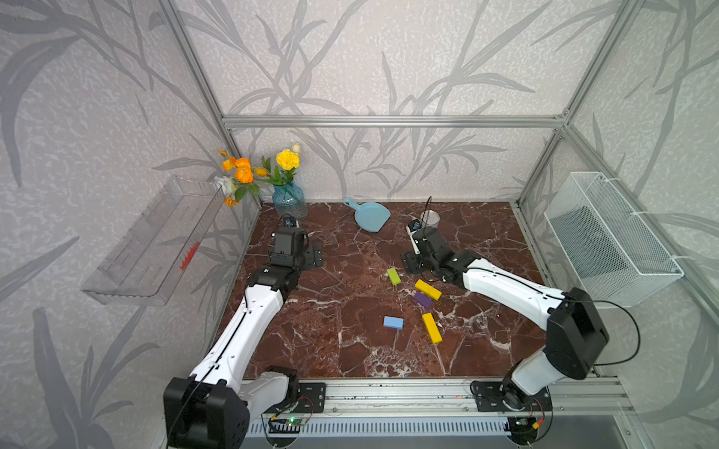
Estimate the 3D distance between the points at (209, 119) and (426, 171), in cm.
81.8
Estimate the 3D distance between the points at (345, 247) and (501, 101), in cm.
76.2
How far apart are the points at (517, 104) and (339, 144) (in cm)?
64.5
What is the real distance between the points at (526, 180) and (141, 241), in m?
1.336
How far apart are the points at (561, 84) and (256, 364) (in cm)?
127.9
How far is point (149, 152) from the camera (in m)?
0.690
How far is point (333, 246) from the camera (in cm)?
107.9
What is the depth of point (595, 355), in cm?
45.8
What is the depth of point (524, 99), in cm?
93.0
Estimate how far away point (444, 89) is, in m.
0.907
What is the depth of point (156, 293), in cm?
55.1
